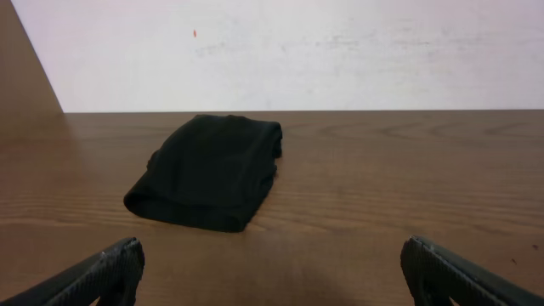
How far apart are the spot at pixel (266, 122) and the spot at pixel (361, 61) in real space, point to point? Report lengths in cm.
25.6 centimeters.
Depth reading at the spot at pixel (361, 61)? Report lengths in cm.
55.5 centimeters.
Estimate the distance between the camera and the spot at pixel (10, 98). Report lengths in cm.
55.3 centimeters.
